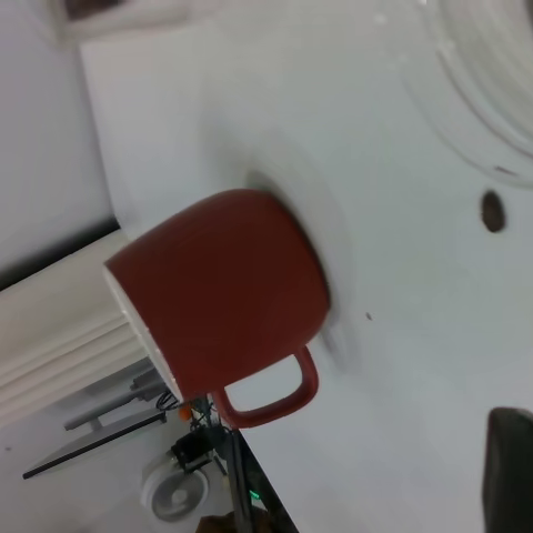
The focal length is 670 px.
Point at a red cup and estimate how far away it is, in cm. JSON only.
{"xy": [220, 289], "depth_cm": 31.1}
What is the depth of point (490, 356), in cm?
24.1
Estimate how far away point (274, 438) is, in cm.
69.4
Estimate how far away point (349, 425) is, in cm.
44.0
